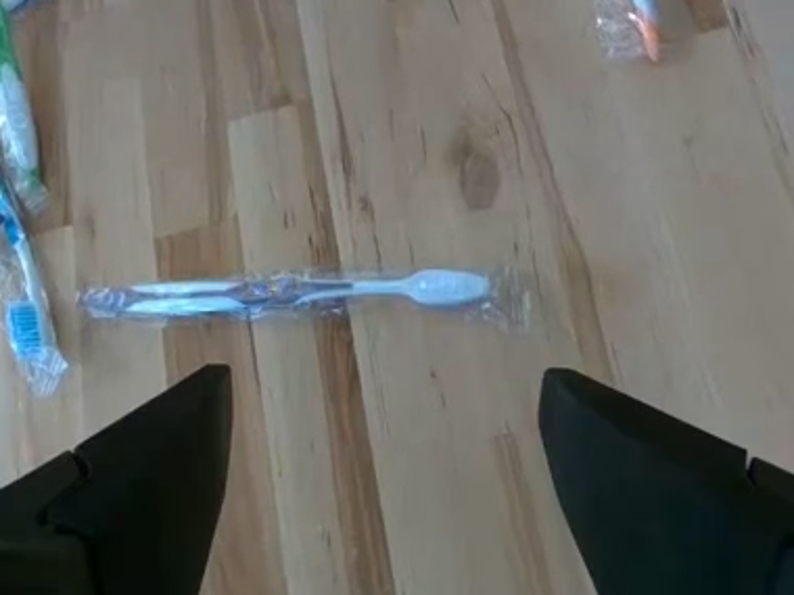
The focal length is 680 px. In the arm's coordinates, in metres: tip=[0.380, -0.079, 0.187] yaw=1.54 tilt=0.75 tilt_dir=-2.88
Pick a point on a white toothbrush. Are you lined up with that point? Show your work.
White toothbrush: at (26, 310)
Going straight down, the gripper lands at: (469, 491)
Gap right in the picture ≈ -0.200 m
Gap up in the picture ≈ 0.085 m
Picture right, in the arm's axes = (cos(yaw), sin(yaw)) = (cos(1.54), sin(1.54)) = (0.031, 1.000)
Picture up, in the arm's axes = (-sin(yaw), cos(yaw)) = (-1.000, 0.031)
Move = gap right * picture right + gap up * picture up = -0.200 * (0.031, 1.000) + 0.085 * (-1.000, 0.031) = (-0.091, -0.197) m
New position = tip + move = (0.380, -0.079) + (-0.091, -0.197) = (0.289, -0.276) m
Distance to move = sqrt((-0.091)^2 + (-0.197)^2) = 0.217 m
Lined up (within 0.02 m)? 0.217 >= 0.02, so no
